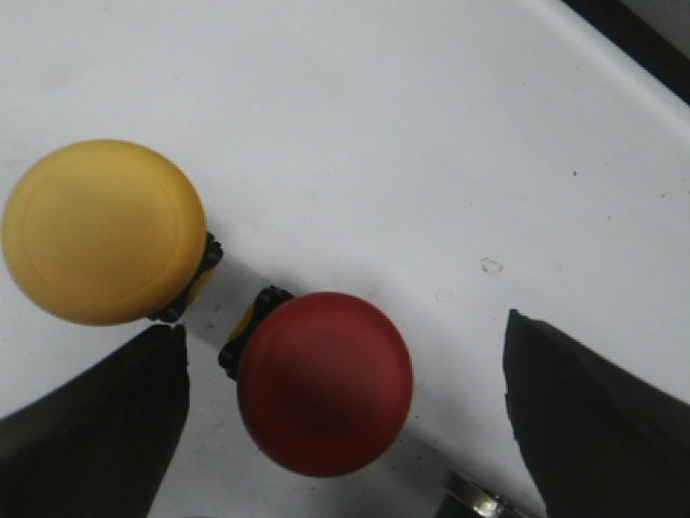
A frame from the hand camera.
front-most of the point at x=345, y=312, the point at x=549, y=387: The point at x=549, y=387
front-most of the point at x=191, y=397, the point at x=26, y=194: The point at x=26, y=194
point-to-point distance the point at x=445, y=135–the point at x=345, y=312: 5 inches
